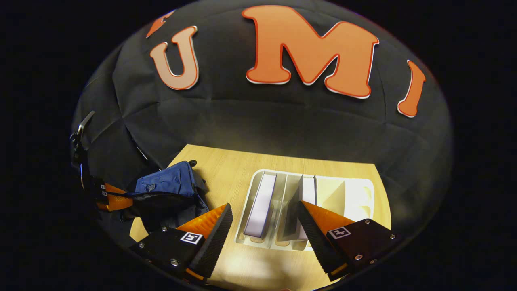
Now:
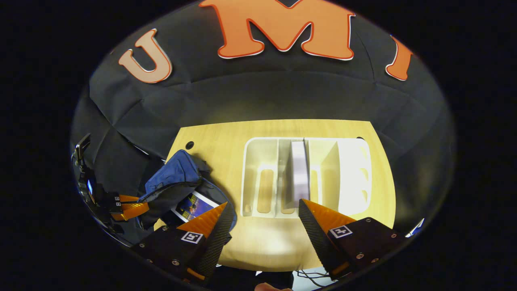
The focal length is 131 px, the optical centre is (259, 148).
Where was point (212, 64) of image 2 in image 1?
[237, 85]
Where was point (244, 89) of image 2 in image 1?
[261, 118]
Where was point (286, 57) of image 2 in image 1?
[308, 91]
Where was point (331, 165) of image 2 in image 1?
[334, 204]
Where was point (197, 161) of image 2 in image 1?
[197, 177]
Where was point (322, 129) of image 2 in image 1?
[327, 168]
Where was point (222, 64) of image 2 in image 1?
[247, 87]
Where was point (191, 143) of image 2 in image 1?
[194, 162]
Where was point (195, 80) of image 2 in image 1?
[215, 98]
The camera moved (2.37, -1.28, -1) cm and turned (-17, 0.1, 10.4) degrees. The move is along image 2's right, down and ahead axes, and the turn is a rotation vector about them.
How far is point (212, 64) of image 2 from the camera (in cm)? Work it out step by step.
Match in image 1: (237, 85)
Lens distortion: too large to triangulate
Estimated depth ≈ 28.1 cm
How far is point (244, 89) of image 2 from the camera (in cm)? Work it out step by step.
Match in image 1: (261, 118)
Lens distortion: too large to triangulate
Estimated depth ≈ 40.0 cm
